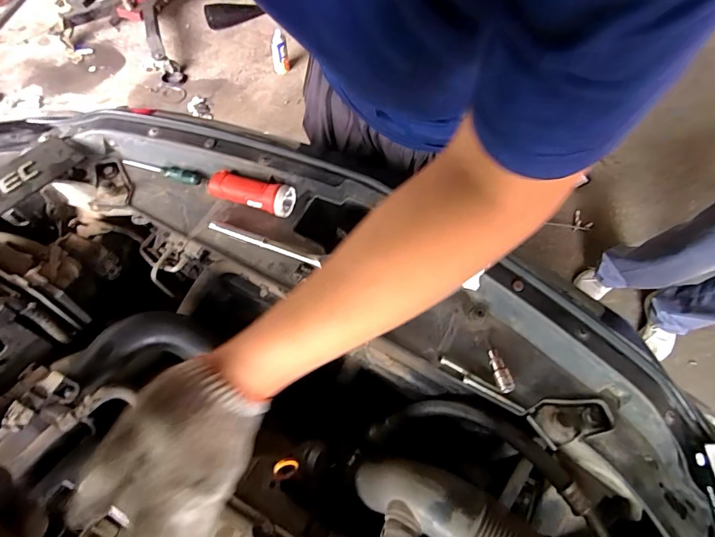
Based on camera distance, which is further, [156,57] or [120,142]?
[156,57]

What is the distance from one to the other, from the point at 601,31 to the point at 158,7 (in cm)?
241.6

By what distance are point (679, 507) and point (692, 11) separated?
510 millimetres

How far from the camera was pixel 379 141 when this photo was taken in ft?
2.116

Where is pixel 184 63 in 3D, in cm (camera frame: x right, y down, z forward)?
(-81.4, -96.4, 192.5)

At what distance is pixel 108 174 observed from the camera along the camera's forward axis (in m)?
0.646

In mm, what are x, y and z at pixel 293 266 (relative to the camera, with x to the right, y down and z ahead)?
(-89, -3, 566)

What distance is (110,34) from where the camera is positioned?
200.3 cm

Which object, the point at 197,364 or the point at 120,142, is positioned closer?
the point at 197,364

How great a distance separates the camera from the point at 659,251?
104.7 cm

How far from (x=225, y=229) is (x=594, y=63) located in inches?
19.18

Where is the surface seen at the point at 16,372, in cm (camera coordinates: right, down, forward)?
(-49.7, 15.1, 59.6)

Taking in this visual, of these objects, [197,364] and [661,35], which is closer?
[661,35]

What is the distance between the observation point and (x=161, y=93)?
1.820m

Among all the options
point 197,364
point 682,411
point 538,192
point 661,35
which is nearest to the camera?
point 661,35

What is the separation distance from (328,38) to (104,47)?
2.186 metres

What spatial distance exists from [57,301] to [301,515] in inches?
18.58

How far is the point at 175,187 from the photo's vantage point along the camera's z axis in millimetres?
633

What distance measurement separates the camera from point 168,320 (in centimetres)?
59.8

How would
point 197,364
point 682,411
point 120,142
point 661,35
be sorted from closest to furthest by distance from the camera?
point 661,35, point 197,364, point 682,411, point 120,142

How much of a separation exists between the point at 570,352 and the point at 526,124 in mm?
378

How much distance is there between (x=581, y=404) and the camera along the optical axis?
503mm

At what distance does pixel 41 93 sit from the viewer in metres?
1.798
